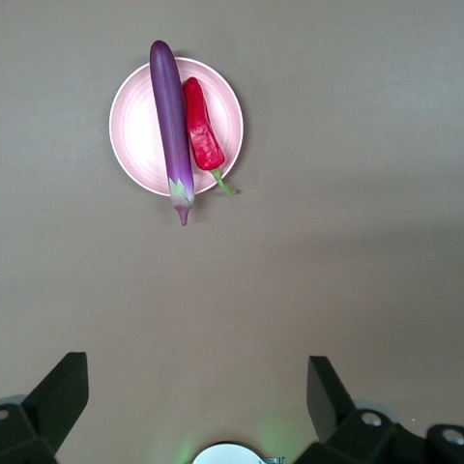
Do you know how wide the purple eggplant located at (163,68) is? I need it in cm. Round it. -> ~4 centimeters.
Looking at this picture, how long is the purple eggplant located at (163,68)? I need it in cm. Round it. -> ~24 centimeters.
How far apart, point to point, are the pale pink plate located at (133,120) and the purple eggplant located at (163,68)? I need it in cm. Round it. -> ~10 centimeters.
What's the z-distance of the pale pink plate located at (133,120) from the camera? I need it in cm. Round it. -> ~57 centimeters.
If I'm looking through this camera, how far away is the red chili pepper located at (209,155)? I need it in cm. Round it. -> ~53 centimeters.
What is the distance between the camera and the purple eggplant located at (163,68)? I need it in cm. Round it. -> ~49 centimeters.
